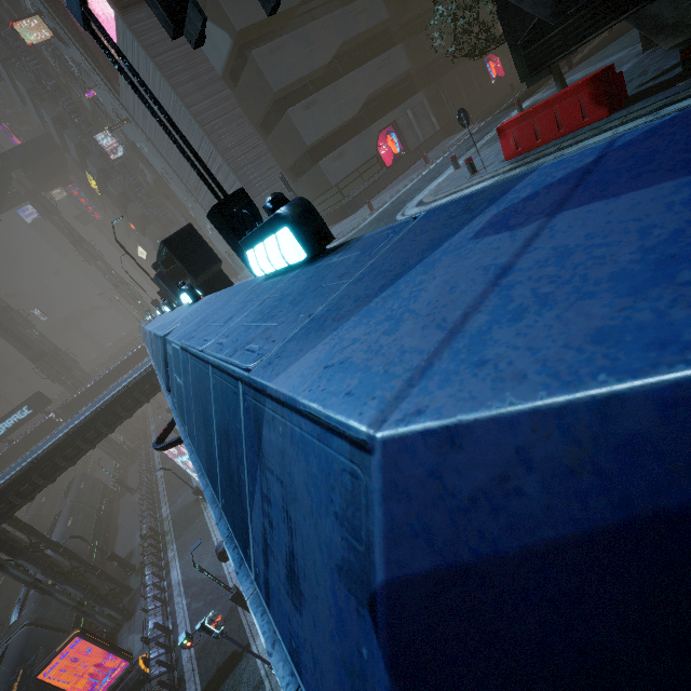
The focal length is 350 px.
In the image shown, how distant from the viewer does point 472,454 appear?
52 cm

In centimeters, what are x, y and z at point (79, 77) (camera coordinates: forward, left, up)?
(3111, 2396, 2416)

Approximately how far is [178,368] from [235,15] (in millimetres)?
21947

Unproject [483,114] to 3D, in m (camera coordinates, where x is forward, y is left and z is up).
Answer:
(23.08, -9.20, 15.40)

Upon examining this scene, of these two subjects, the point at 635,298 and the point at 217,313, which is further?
the point at 217,313

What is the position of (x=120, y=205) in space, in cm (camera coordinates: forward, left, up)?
(4531, 2952, 1834)

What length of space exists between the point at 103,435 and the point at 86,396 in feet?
98.5

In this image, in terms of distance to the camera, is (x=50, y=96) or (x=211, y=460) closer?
(x=211, y=460)

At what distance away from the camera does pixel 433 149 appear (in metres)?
24.1

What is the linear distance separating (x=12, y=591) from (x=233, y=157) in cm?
4341

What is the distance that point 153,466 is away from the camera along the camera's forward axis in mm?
43062

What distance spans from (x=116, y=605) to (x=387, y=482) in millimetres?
31576

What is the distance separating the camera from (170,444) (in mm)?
10422

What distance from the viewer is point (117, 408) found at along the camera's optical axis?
70.9ft

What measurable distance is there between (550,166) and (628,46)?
59.1ft

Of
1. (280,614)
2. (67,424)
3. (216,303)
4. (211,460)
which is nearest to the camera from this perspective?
(280,614)

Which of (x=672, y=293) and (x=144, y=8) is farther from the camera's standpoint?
(x=144, y=8)

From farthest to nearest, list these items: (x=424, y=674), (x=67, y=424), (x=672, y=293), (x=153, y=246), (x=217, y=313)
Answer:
(x=153, y=246) → (x=67, y=424) → (x=217, y=313) → (x=424, y=674) → (x=672, y=293)

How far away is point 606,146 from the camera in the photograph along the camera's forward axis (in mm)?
1026

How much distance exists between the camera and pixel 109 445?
47.0m

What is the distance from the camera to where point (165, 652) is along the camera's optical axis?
61.4 ft

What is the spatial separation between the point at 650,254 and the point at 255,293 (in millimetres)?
2809

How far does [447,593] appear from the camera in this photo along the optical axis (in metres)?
0.56
